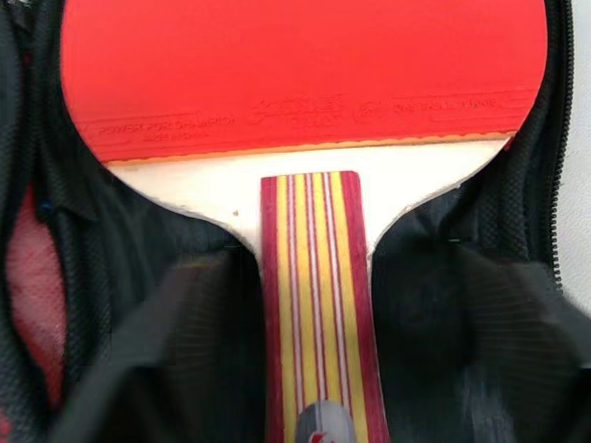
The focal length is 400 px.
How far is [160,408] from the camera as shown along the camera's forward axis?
0.225 ft

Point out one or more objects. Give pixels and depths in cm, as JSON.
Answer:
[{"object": "table tennis paddle", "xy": [305, 80], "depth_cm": 11.6}]

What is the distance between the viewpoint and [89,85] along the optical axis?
0.117 m

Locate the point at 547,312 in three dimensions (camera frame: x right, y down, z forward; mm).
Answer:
(44, 16, 69)

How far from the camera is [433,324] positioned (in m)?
0.098

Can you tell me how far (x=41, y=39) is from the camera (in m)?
0.131

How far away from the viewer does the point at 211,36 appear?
0.393ft

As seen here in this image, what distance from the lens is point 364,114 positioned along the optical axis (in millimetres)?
115

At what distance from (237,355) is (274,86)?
0.246 ft

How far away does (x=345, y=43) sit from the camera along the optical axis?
0.118 meters

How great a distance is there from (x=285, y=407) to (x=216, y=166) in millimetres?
65

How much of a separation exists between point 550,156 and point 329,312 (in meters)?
0.085

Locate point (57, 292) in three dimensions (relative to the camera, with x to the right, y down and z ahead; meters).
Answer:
(-0.067, 0.020, 0.111)

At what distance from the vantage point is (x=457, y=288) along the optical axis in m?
0.102

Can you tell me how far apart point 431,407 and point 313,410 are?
29 mm
